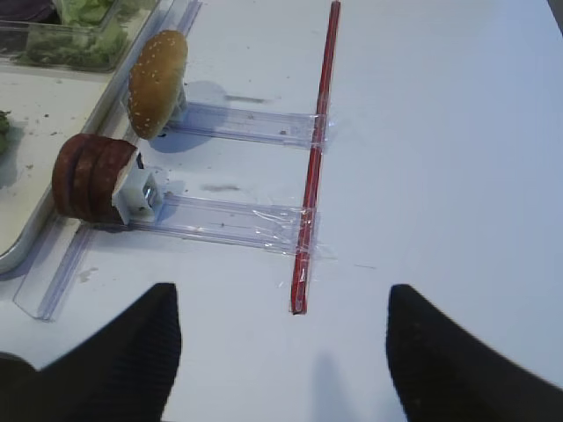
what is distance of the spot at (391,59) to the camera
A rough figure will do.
467 mm.

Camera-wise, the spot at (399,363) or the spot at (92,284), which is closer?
The spot at (399,363).

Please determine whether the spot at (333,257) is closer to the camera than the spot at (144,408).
No.

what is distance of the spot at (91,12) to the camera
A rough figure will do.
477 mm.

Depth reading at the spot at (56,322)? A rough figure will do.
289 mm.

